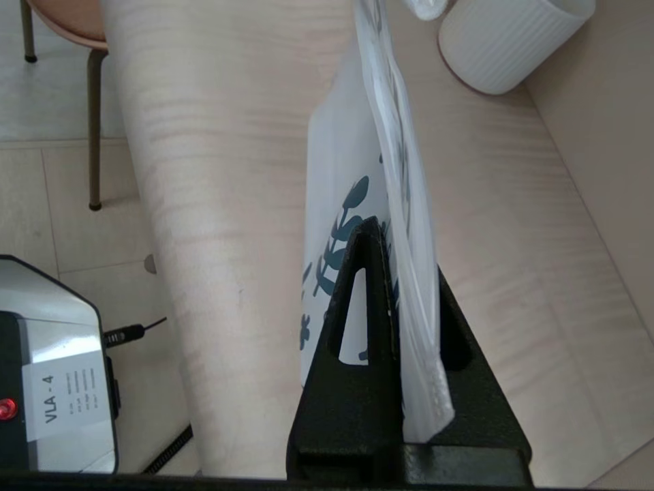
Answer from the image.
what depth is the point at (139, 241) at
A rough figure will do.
98 centimeters
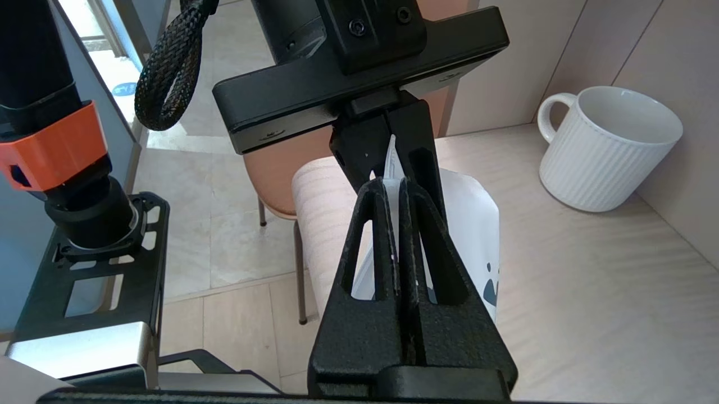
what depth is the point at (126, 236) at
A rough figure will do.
50 centimeters
